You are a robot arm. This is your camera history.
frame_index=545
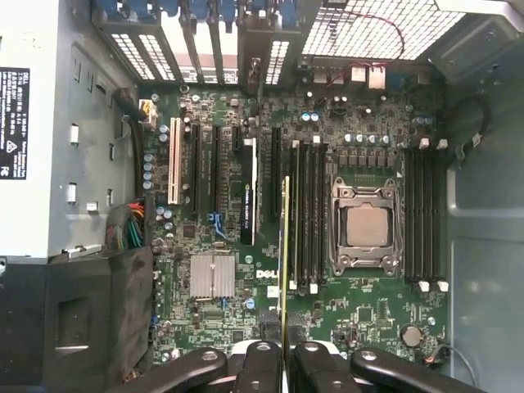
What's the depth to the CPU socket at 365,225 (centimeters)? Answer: 33.6 cm
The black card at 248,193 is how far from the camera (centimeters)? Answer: 26.7 cm
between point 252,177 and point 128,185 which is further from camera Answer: Point 128,185
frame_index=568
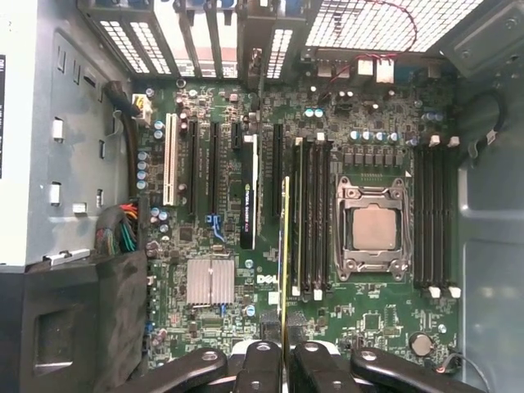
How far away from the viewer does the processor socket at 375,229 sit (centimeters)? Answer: 31.8 cm
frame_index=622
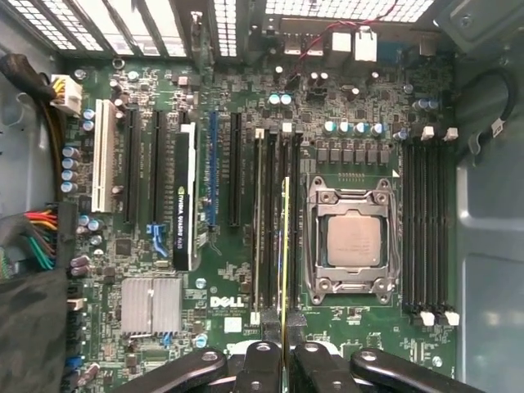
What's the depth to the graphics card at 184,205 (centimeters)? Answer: 19.1 cm
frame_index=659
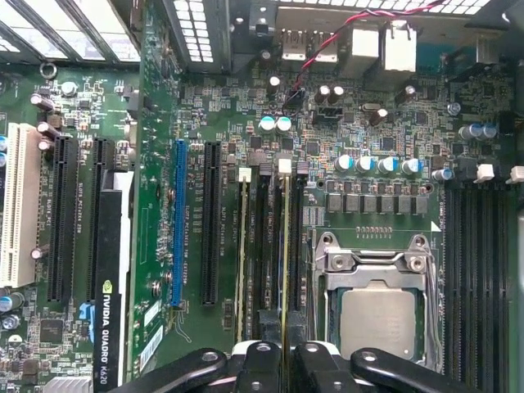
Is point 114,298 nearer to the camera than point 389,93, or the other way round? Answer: Point 114,298
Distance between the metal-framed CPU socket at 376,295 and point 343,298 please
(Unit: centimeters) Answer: 2.0 cm
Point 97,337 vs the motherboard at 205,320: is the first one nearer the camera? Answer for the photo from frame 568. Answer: Yes
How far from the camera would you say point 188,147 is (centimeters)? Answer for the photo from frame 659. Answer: 18.8 cm
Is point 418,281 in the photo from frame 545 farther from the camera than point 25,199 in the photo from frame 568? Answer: Yes
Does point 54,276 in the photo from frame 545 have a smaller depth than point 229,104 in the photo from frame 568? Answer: Yes
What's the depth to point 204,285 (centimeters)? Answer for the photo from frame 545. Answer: 32.2 cm
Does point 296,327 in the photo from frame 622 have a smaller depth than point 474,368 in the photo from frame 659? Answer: Yes
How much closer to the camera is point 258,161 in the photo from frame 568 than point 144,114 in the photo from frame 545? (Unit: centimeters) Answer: 4.7 cm
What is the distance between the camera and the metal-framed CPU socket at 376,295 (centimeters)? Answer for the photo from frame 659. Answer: 18.4 cm
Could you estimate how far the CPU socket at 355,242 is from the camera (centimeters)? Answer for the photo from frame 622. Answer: 26.0 cm
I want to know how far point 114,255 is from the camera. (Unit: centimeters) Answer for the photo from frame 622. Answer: 25.5 cm
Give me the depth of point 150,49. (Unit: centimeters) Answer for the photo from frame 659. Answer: 12.2 cm
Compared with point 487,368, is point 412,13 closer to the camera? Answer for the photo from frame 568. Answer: Yes
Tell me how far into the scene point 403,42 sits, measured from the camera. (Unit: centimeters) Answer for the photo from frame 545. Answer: 28.4 cm
